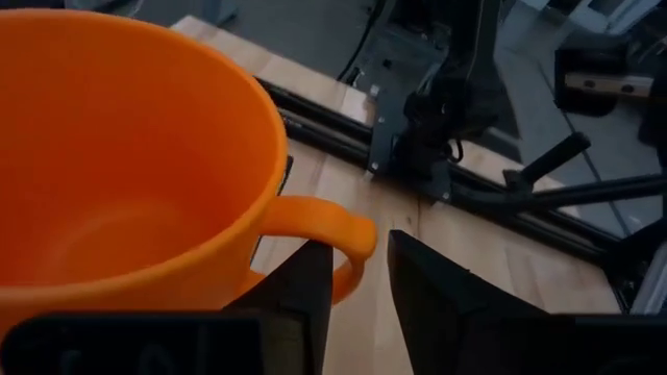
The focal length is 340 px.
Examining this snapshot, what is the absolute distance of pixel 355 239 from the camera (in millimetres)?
101

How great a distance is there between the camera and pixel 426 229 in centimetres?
43.9

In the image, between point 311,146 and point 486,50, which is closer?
point 486,50

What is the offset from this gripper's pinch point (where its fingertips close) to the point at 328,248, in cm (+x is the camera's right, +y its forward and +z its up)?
(-1.2, -2.0, 0.4)

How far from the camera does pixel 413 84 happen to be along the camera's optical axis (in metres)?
2.521

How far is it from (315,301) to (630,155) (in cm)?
423.4

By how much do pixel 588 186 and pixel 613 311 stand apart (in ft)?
0.630

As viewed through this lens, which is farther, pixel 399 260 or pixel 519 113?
pixel 519 113

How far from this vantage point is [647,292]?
46.7 cm

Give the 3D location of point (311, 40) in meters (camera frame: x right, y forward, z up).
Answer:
(-0.184, 2.513, 1.129)

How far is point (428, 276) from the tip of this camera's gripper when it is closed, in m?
0.038

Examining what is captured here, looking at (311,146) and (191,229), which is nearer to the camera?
(191,229)

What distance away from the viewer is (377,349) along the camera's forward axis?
1.029 ft

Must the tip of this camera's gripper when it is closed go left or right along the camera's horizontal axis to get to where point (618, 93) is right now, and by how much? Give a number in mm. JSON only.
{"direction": "right", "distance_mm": 171}

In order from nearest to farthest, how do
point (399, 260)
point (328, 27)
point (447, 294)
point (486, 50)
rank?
point (447, 294) < point (399, 260) < point (486, 50) < point (328, 27)

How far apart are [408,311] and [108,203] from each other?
0.123 m

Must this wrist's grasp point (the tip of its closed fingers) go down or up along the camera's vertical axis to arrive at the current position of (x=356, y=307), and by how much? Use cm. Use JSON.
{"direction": "down", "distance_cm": 9.6}

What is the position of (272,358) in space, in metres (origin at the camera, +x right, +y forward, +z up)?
(-0.007, 0.037, -0.018)

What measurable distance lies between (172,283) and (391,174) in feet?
1.289

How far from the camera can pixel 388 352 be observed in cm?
31.6

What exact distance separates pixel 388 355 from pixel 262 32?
95.32 inches

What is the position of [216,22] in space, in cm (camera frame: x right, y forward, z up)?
(-75.1, 210.8, 106.2)

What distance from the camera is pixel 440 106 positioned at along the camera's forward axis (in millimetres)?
382

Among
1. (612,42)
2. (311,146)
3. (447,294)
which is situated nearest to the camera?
(447,294)

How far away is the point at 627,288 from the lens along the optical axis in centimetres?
51.1

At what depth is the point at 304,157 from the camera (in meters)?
0.438

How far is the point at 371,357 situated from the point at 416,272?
0.865 ft
